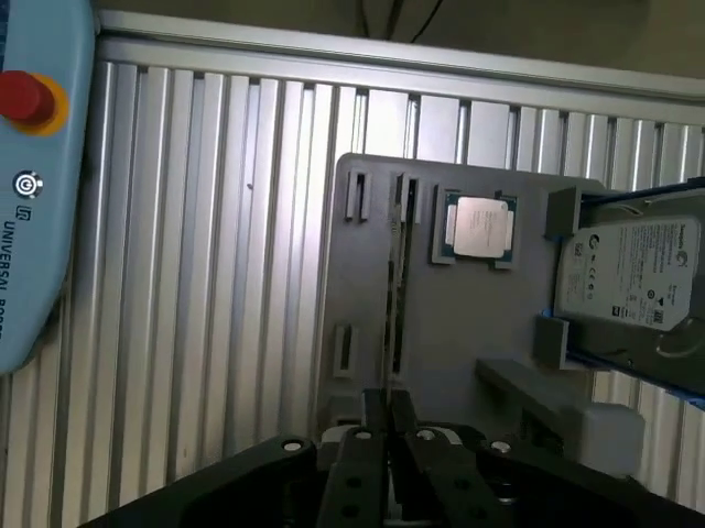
Input: Find the distance between the grey holder at <364, 329> and the camera. Use cm. Format: JSON
Output: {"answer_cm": 32.0}
Input: Checking: how far is the hard drive at <628, 268> from my camera right now, in cm? Format: JSON
Output: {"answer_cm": 25.2}
Input: What's the straight distance from the hard drive at <628, 268> over to the ram at <393, 282>, in cm? Format: JSON
Output: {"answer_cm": 14.8}
Input: How far would I have to move to get from the processor chip at <481, 229> to the blue teach pendant at <34, 166> in a straight line, in cm? Format: JSON
Output: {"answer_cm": 29.6}
Input: Checking: how far is the blue teach pendant at <34, 166> from my camera right now, in cm? Format: JSON
Output: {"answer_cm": 26.7}
Input: how about the ram at <393, 282>, is it farther than 80 cm from the camera
Format: JSON
Output: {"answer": false}
